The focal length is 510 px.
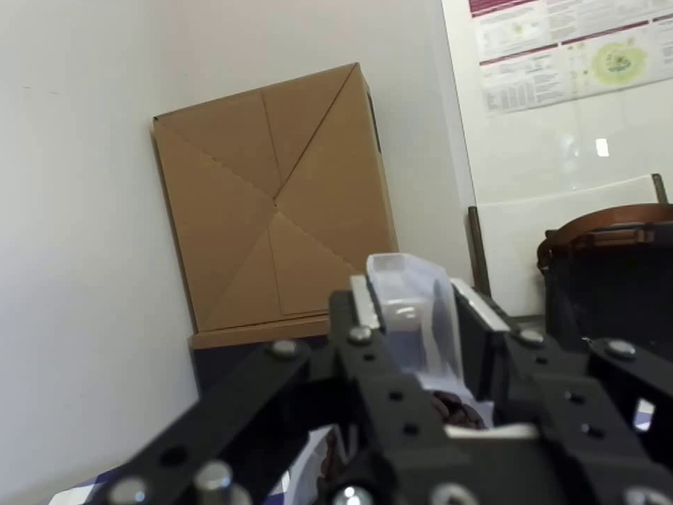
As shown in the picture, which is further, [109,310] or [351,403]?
[109,310]

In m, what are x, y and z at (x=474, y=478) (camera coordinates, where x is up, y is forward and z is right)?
(-0.034, 0.077, 0.020)

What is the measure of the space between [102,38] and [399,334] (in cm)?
133.8

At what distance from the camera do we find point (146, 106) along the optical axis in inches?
54.16

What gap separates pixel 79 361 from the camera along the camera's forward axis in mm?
976

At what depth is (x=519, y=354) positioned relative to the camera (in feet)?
0.392

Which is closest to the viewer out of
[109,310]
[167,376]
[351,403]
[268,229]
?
[351,403]

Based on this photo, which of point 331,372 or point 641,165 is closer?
point 331,372

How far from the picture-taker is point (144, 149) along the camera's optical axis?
1333 mm

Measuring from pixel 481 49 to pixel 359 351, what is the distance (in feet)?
5.774

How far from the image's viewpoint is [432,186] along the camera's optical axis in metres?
1.536

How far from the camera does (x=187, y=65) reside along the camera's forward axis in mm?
1612

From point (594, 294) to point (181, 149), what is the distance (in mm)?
1135

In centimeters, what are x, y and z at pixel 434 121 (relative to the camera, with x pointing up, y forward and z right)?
(38.5, 153.1, 28.6)

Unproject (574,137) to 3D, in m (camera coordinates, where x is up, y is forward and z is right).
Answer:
(0.359, 1.640, 0.738)

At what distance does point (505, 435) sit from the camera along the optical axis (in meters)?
0.098

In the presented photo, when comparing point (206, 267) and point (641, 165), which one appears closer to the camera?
point (206, 267)

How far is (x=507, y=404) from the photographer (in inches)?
4.50

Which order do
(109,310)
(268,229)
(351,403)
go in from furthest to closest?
(268,229) → (109,310) → (351,403)

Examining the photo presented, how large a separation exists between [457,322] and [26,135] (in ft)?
3.404

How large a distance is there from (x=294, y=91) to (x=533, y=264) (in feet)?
2.774

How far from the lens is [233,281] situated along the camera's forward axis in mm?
1358

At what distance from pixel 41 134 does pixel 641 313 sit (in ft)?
4.464
